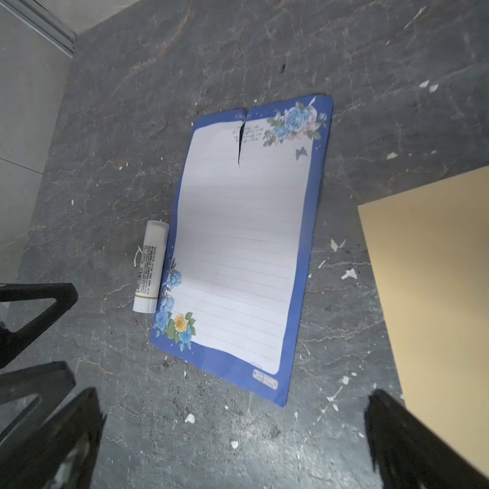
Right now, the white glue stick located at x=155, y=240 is 9.3 inches from the gripper tips.
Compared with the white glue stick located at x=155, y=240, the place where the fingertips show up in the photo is lower.
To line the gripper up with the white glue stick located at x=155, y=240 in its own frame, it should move 3.4 inches left and 1.8 inches down.
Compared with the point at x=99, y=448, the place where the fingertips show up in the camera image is higher.
